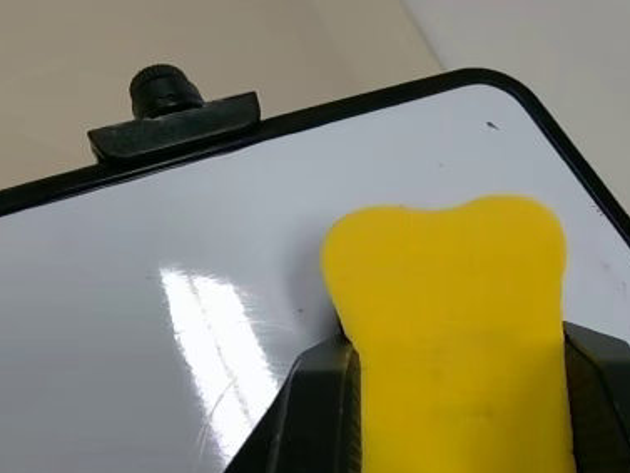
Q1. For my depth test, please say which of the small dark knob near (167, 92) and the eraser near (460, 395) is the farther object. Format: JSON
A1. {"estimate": "small dark knob"}

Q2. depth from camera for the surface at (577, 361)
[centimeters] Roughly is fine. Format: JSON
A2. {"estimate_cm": 8}

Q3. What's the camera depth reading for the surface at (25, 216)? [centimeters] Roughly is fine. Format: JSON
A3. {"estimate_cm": 11}

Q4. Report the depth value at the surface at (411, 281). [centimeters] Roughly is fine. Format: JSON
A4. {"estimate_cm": 10}

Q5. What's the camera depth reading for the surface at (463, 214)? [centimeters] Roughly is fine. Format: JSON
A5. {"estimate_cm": 10}

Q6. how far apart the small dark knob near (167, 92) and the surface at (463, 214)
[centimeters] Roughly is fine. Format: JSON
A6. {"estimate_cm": 6}

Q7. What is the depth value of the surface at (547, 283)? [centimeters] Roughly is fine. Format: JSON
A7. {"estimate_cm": 10}

